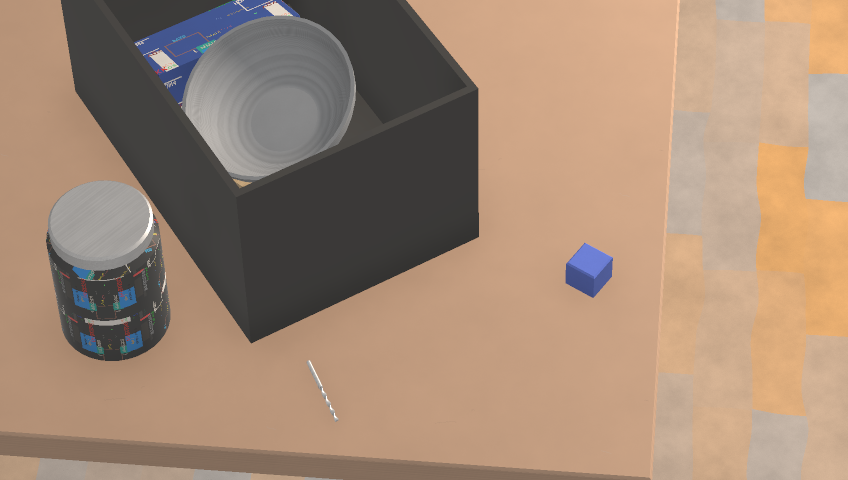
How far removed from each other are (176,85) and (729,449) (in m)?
1.07

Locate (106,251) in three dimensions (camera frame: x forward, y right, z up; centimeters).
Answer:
(206.5, -22.8, -0.8)

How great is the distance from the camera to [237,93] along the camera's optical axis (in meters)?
2.23

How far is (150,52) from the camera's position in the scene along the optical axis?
7.366ft

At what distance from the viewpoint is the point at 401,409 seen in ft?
6.97

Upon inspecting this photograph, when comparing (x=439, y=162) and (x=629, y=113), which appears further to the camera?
(x=629, y=113)

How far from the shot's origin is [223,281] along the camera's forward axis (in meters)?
2.16

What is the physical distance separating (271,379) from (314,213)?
0.14 m

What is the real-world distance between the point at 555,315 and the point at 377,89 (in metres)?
0.24

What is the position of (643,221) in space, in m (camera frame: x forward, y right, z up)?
(2.234, 0.170, 0.014)

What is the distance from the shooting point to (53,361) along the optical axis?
84.91 inches

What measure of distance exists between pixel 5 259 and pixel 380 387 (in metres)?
0.32

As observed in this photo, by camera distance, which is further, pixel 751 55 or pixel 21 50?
pixel 751 55

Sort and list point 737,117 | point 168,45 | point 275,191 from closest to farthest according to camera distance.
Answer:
point 275,191, point 168,45, point 737,117

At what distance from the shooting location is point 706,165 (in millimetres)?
3355

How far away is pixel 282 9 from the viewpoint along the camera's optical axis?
2.26m

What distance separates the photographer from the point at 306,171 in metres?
2.06

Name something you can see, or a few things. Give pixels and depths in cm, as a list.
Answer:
- bowl (271, 95): 222.3 cm
